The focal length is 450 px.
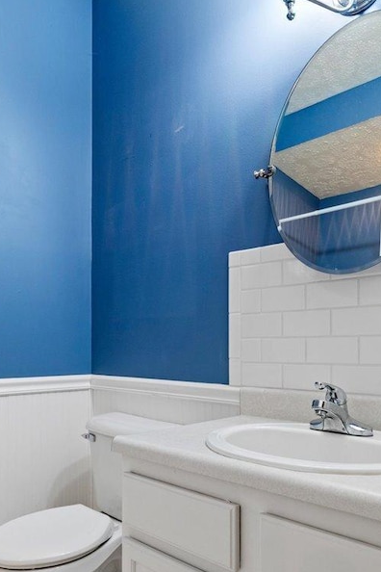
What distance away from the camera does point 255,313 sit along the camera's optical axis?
1.44 meters

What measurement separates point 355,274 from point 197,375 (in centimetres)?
66

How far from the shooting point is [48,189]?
79.5 inches

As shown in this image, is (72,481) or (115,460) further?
(72,481)

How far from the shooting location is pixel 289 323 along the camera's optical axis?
4.45ft

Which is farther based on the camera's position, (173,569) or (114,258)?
(114,258)

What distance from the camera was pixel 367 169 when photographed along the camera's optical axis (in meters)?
1.24

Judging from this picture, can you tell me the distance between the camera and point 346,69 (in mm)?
1305

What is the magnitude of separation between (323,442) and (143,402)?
88cm

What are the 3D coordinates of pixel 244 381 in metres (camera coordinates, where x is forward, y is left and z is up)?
(1.43, -0.18, -0.32)

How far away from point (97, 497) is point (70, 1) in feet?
7.21

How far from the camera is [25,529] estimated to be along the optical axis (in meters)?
1.32

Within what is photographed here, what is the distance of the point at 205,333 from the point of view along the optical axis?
1613 millimetres

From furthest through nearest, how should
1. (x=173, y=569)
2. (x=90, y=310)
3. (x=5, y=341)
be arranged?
(x=90, y=310), (x=5, y=341), (x=173, y=569)

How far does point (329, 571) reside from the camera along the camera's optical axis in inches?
26.6

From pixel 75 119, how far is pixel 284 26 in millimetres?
1055

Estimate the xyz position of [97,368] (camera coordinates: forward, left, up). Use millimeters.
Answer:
(2041, 436, -390)

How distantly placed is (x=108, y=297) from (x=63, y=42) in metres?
1.16

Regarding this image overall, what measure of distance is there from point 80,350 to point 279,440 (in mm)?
1166

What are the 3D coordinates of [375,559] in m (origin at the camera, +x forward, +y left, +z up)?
(0.63, -0.28, -0.41)

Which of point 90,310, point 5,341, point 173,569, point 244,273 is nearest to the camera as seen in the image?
point 173,569

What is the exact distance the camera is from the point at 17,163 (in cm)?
192

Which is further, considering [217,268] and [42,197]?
[42,197]
